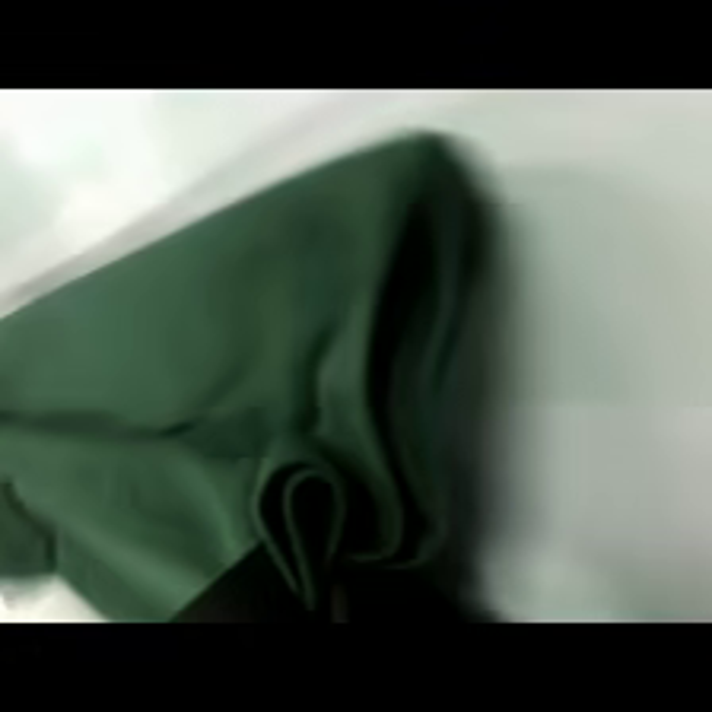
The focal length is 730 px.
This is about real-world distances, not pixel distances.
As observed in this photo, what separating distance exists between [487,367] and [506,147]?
4.1cm

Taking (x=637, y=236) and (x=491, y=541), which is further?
(x=491, y=541)

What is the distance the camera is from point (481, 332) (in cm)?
14.2

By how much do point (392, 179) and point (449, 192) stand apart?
0.043ft

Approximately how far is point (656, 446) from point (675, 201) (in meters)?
0.039

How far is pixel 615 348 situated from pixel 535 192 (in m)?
0.029

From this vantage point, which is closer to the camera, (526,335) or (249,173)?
(526,335)

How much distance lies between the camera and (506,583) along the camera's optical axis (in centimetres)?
16.0

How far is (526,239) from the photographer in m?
0.127

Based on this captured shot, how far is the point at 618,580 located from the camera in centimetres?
13.5

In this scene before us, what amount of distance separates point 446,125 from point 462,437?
63mm

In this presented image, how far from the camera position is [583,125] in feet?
0.365

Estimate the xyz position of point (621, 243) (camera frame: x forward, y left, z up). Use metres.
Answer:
(0.112, -0.048, 0.023)

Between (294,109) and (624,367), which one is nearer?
(624,367)

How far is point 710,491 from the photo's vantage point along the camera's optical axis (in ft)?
0.376

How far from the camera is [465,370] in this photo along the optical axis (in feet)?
0.489

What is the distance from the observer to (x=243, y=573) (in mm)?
150

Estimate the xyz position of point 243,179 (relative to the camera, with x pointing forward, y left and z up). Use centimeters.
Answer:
(18.8, 1.7, 5.6)

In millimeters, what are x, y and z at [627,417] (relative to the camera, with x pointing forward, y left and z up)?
(121, -53, -4)

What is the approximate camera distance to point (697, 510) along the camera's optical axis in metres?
0.118
